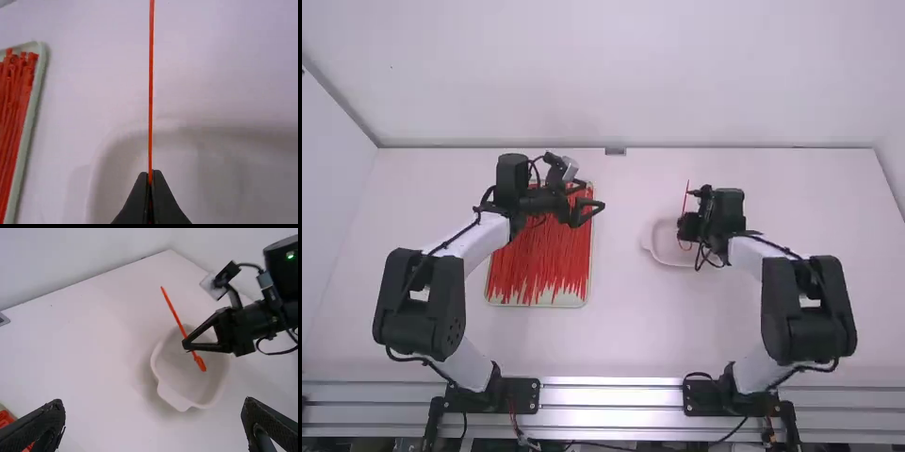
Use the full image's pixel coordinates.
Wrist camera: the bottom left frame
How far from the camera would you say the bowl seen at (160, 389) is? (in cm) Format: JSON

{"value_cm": 28.6}

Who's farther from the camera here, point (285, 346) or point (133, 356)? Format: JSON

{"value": "point (285, 346)"}

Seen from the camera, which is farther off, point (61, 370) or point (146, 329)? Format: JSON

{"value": "point (146, 329)"}

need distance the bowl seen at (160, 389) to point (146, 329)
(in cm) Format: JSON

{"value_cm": 18.1}

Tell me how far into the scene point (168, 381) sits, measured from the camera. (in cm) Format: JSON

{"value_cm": 35.2}

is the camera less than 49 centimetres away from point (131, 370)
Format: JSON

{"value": true}

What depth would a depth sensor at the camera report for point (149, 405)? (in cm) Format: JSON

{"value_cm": 30.8}

